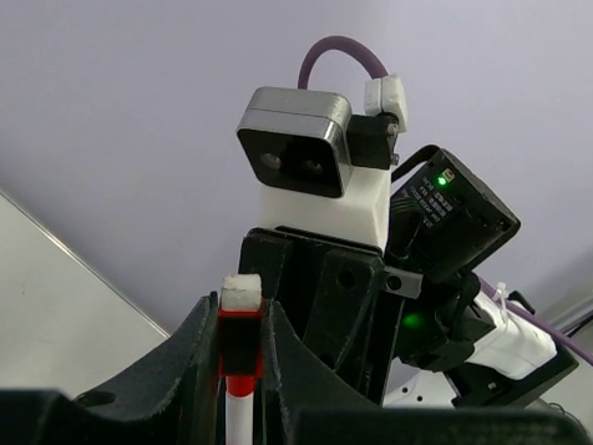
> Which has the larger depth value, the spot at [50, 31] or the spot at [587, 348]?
the spot at [587, 348]
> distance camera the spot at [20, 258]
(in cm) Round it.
approximately 64 centimetres
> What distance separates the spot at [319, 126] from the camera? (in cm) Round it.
approximately 18 centimetres
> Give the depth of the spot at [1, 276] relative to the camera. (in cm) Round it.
approximately 59 centimetres
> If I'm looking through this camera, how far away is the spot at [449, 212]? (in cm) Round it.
approximately 26 centimetres
